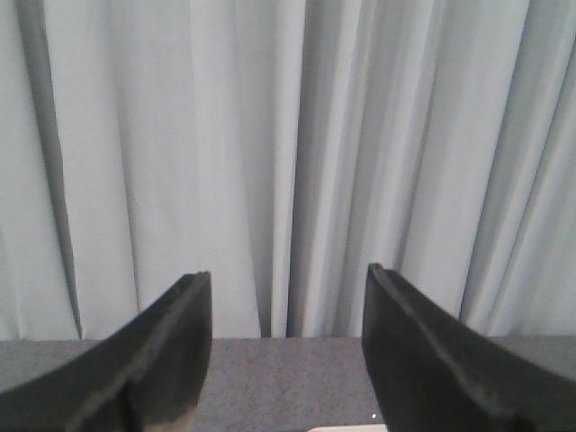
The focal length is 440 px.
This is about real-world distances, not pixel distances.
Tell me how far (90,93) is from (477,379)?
1.954ft

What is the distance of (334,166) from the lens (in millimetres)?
668

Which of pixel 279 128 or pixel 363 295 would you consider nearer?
pixel 279 128

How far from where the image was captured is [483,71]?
0.652 meters

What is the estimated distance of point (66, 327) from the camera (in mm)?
679

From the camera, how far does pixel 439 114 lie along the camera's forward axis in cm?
69.8

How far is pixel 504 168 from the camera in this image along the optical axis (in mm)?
726

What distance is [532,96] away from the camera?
68.3cm

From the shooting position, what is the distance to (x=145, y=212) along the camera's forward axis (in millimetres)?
656

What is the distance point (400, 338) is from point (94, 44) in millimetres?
572

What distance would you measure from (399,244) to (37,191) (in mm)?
562

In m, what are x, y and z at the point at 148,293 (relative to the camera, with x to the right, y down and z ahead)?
(-0.219, 0.153, 0.694)

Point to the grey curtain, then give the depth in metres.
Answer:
(271,135), 0.650 metres

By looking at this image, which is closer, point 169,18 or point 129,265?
point 169,18

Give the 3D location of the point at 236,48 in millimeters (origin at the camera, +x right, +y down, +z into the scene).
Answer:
(-69, -195, 583)

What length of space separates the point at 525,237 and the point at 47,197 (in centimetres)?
74.8

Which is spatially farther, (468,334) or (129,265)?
(129,265)

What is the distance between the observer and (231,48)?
578 mm
